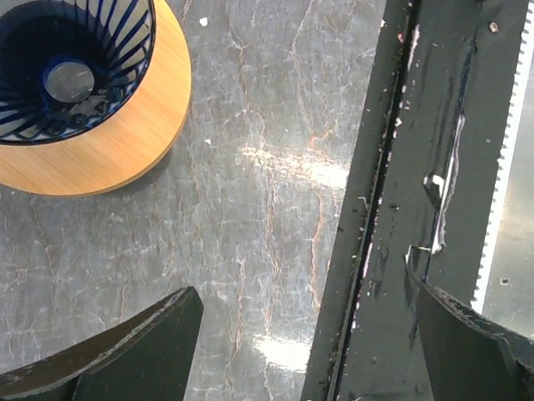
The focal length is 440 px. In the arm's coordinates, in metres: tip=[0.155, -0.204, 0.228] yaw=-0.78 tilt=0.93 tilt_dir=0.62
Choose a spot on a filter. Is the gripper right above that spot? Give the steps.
Filter: at (14, 70)
Going straight down, the gripper lands at: (252, 272)
Gap right in the image ≈ -0.124 m
Gap up in the image ≈ 0.100 m
Image right, in the arm's axes = (cos(yaw), sin(yaw)) = (cos(-0.78), sin(-0.78)) = (0.711, -0.703)
Image up, in the arm's axes = (-sin(yaw), cos(yaw)) = (0.703, 0.711)
Move = gap right · image right + gap up · image up = -0.124 · (0.711, -0.703) + 0.100 · (0.703, 0.711) = (-0.018, 0.158) m
New position = tip + move = (0.155, -0.204) + (-0.018, 0.158) = (0.137, -0.046) m
Length of the move = √((-0.018)² + 0.158²) = 0.159 m
Lined up (within 0.02 m)? 0.159 ≥ 0.02, so no
